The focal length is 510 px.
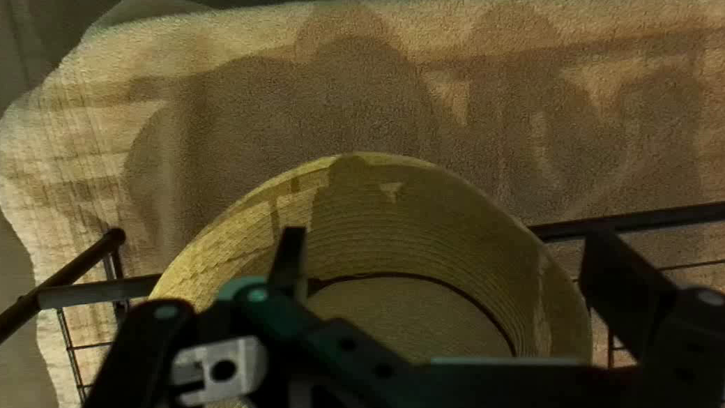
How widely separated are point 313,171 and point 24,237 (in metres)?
0.325

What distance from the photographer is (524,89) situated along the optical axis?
18.96 inches

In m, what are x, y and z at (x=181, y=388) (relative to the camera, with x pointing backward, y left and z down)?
(-0.105, 0.037, 0.038)

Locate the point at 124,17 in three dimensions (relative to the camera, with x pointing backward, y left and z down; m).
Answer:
(-0.444, 0.211, -0.166)

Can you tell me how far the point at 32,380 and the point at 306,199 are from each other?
52.29 inches

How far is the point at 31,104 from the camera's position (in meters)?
0.440

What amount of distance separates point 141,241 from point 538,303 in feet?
1.156

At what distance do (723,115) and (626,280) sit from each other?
0.478 meters

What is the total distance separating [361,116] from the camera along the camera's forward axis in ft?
1.549

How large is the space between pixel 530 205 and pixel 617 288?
38.0 cm

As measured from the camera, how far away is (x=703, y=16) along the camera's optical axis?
0.484m

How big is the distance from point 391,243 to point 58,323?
0.354m

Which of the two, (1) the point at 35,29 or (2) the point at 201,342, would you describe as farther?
(1) the point at 35,29

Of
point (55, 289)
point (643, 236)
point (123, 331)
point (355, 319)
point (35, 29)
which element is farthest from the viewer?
point (35, 29)

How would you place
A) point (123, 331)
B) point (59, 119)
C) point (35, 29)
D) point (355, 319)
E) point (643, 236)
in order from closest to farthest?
point (123, 331) → point (355, 319) → point (59, 119) → point (643, 236) → point (35, 29)

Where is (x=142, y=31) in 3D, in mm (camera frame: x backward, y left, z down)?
(-435, 191, -150)

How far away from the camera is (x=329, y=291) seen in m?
0.324

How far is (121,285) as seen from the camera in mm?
341

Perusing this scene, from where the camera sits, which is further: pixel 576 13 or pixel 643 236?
pixel 643 236

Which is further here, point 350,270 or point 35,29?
point 35,29

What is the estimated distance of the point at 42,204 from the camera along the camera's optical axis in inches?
18.10

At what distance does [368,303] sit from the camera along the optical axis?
0.307 meters

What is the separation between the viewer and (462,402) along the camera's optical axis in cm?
7.9
